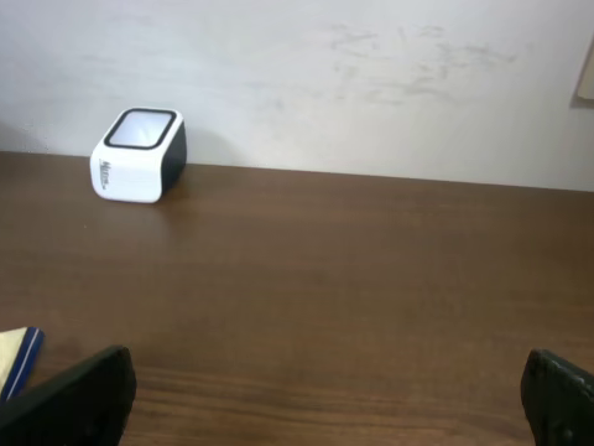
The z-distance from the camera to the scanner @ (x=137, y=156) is 50.9 cm.
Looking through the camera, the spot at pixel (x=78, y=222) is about 48.9 cm away.
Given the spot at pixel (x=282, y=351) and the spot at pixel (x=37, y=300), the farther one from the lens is the spot at pixel (x=37, y=300).
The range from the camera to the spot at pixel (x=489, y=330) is 34.1 cm.
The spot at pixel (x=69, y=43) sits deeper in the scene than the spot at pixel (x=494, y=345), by 26.4 cm.
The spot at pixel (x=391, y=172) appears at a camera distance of 64.1 cm.
